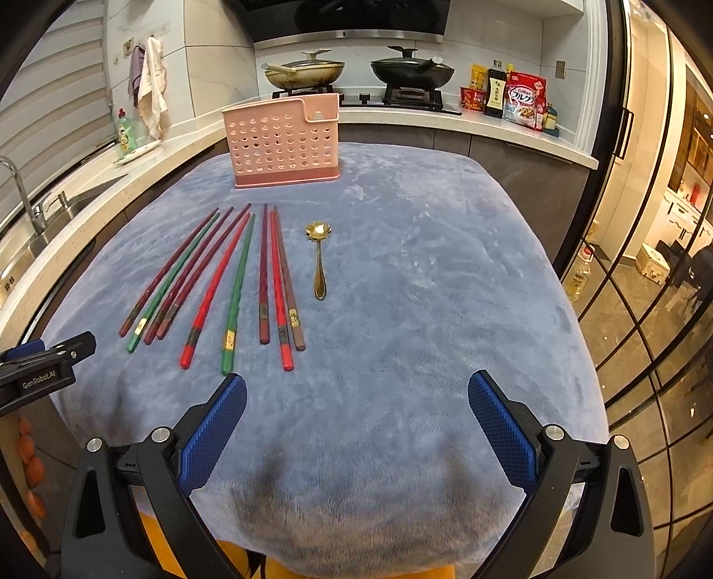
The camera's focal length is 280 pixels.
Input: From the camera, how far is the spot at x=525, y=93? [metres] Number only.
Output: 0.723
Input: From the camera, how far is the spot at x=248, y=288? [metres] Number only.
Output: 0.255
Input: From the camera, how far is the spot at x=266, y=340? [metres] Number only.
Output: 0.212
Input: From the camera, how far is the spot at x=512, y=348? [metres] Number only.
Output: 0.209
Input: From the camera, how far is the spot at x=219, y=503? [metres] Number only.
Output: 0.124
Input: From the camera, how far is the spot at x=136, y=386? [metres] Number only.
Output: 0.175
